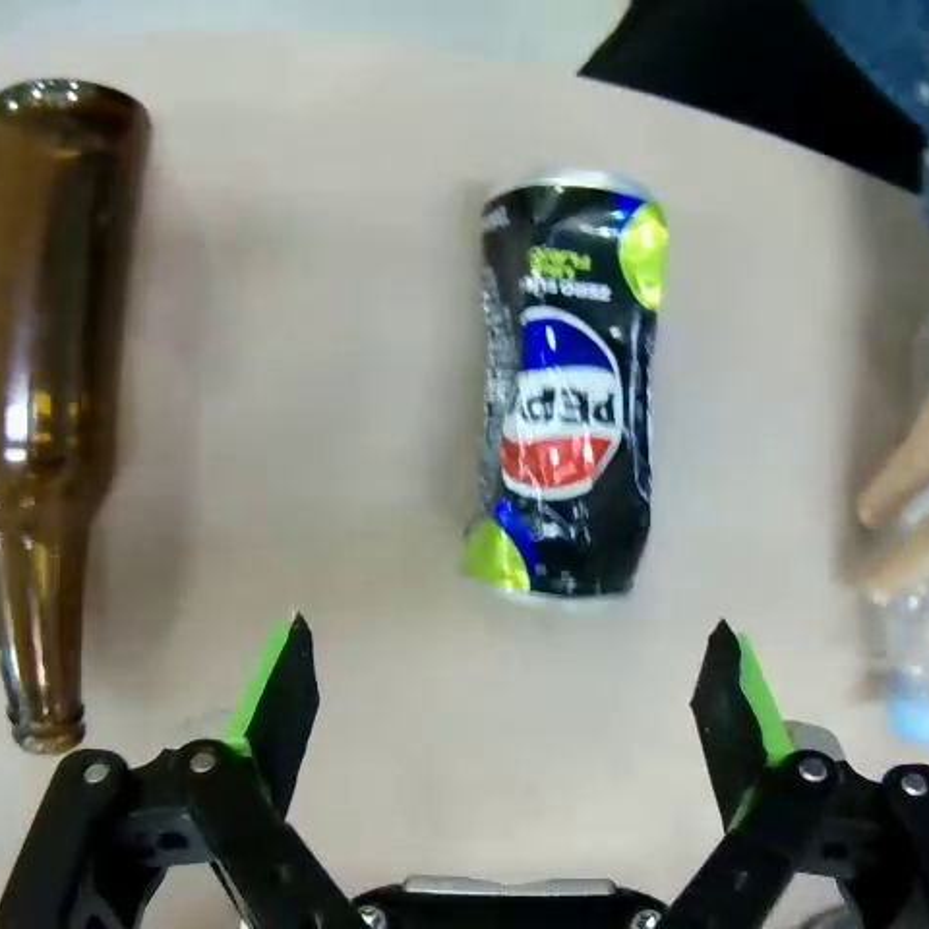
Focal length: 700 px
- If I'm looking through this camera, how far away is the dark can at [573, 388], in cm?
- roughly 17.6 cm
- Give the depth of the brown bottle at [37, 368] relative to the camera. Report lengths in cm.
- roughly 15.9 cm
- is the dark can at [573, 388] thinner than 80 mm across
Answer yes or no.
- yes
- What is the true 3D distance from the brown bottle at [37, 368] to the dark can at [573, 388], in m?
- roughly 0.139 m
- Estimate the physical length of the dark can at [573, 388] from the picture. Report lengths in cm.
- roughly 11.1 cm
